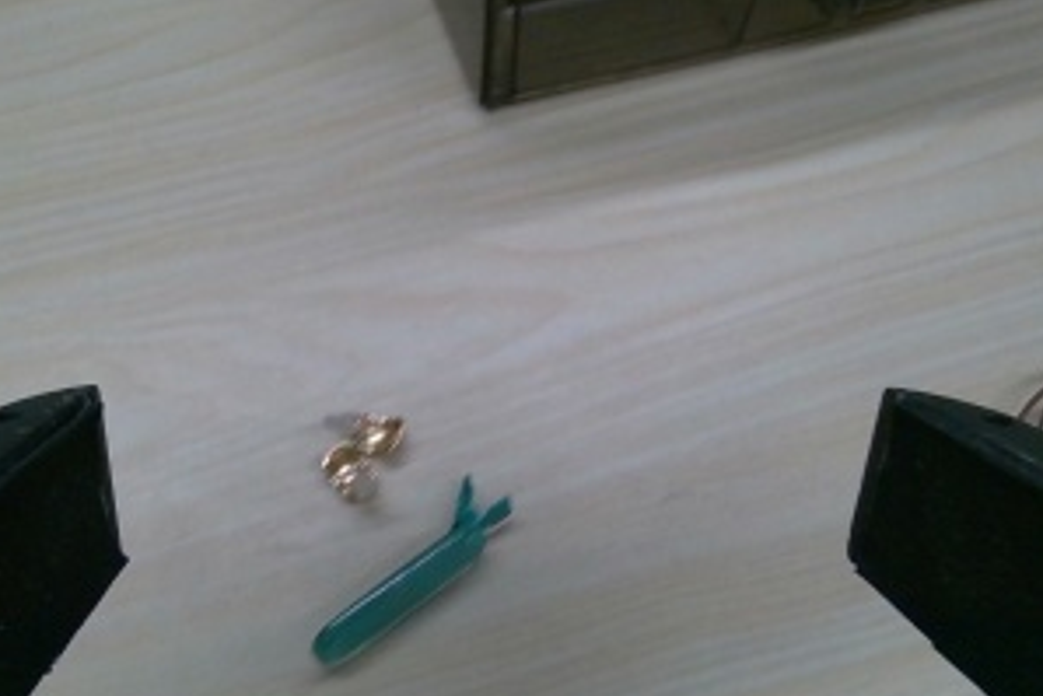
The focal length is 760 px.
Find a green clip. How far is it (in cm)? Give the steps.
Pixel: (411, 578)
Endpoints: (330, 667), (482, 508)
Apparent size = √((482 − 330)² + (667 − 508)²) = 220 px
Physical size ≈ 4.9 cm
Distance = focal length × physical size / apparent size = 760 × 4.9 / 220 = 16.9 cm
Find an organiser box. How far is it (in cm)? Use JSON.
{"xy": [666, 36], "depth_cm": 22.1}
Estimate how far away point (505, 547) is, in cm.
17.7
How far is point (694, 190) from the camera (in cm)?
21.5
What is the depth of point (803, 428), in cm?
18.6
